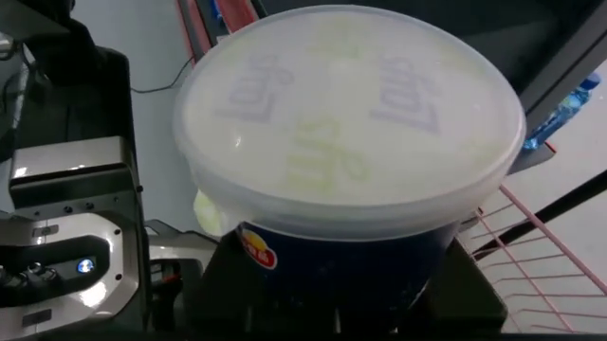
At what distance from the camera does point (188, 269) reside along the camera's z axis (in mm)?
836

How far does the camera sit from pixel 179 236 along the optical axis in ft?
2.915
